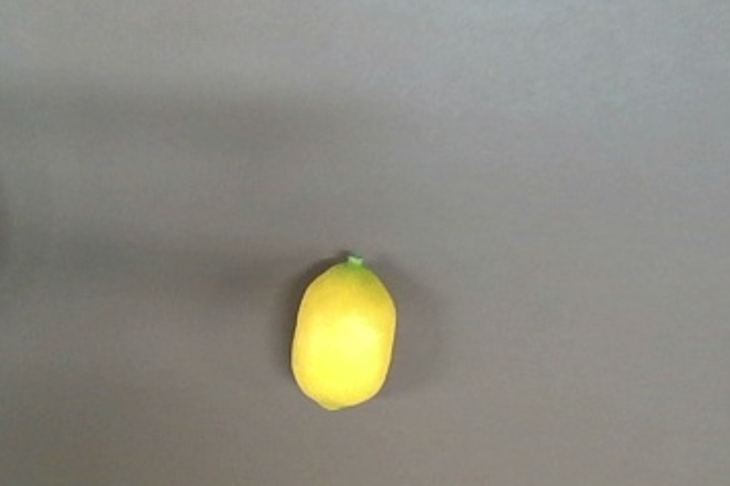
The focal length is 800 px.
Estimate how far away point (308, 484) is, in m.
0.53
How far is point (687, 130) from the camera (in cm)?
47.9
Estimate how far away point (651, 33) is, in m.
0.47
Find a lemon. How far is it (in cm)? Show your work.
Position in the image: (345, 333)
Edge pixels: (330, 409), (359, 256)
Apparent size = √((359 - 330)² + (409 - 256)²) = 156 px
True size ≈ 9.2 cm
Distance from the camera = focal length · true size / apparent size = 800 · 9.2 / 156 = 47.2 cm
